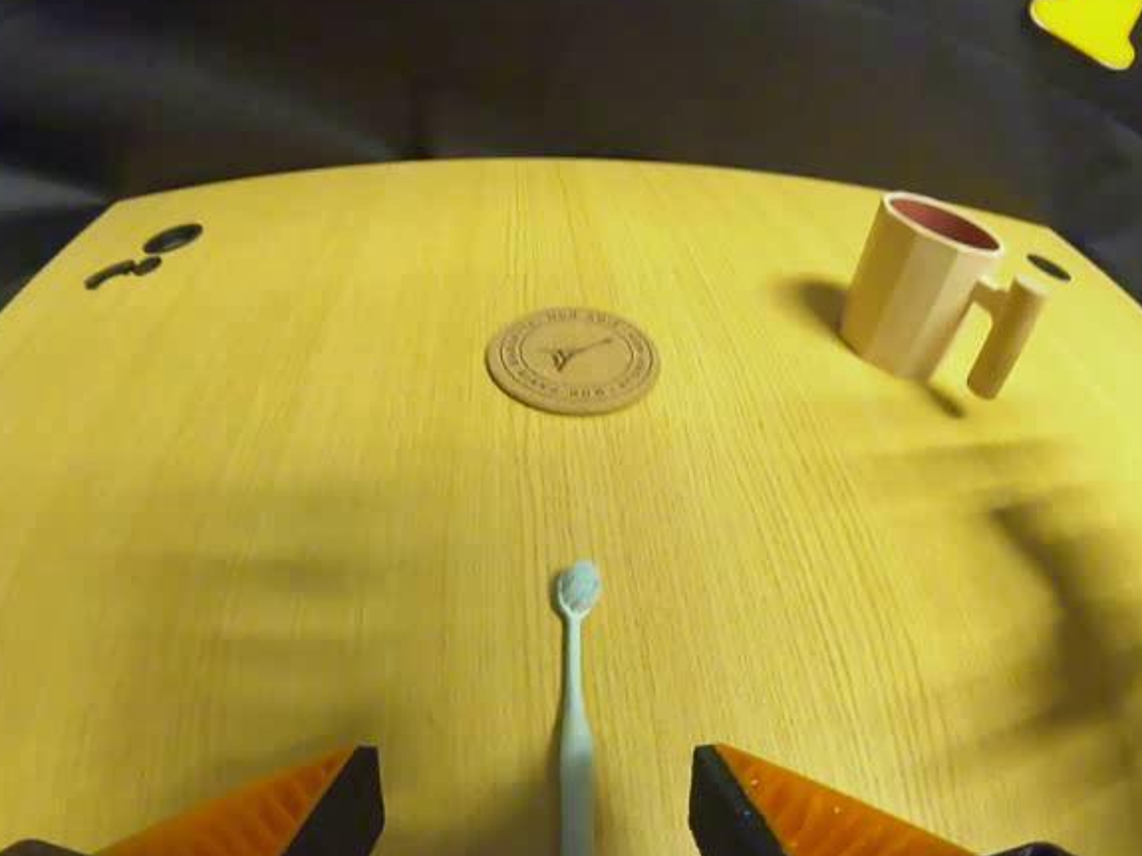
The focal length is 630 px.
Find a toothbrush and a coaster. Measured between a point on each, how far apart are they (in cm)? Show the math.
Toothbrush: pixel (574, 586), depth ≈ 23.5 cm
Coaster: pixel (574, 358), depth ≈ 32.9 cm
Gap across the image ≈ 11.8 cm
Depth gap = 32.9 - 23.5 = 9.4 cm
Total distance = sqrt(gap across the image^2 + depth gap^2) = sqrt(11.8^2 + 9.4^2) = 15.1 cm
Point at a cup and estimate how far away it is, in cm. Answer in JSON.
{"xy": [928, 253], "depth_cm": 27.4}
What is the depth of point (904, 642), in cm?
21.7
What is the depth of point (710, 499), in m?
0.268
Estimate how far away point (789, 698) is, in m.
0.203
